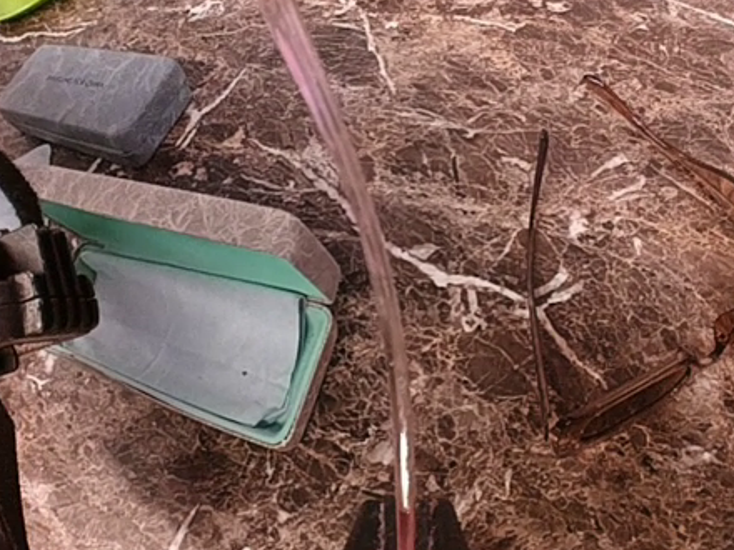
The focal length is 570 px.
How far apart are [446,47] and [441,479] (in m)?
0.246

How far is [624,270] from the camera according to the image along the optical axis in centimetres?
24.5

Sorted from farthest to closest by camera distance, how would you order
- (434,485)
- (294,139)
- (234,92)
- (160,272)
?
1. (234,92)
2. (294,139)
3. (160,272)
4. (434,485)

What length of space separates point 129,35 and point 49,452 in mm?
318

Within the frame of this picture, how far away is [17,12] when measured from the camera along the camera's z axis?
451mm

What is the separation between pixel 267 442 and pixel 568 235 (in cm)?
16.4

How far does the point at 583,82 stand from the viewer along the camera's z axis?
29.5cm

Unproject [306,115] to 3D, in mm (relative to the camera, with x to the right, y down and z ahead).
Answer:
(-36, -92, 324)

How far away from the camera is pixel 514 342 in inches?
9.54

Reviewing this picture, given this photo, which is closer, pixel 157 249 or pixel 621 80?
pixel 157 249

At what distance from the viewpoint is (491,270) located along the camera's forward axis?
0.851 ft

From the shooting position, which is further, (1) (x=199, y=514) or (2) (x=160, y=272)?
(2) (x=160, y=272)

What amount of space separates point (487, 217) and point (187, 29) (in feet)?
0.906

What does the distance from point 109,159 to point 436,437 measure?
0.857ft

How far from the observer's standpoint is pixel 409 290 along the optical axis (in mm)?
264

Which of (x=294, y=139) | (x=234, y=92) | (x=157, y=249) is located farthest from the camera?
(x=234, y=92)

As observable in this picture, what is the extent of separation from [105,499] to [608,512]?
0.228m

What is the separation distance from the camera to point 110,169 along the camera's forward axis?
1.115ft

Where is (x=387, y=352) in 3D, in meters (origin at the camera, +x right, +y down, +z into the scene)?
(0.009, 0.034, 0.249)

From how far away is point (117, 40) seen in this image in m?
0.406

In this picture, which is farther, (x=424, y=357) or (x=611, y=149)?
(x=611, y=149)

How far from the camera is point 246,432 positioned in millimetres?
234

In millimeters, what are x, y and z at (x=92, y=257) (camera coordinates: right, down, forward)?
(-150, -8, 289)
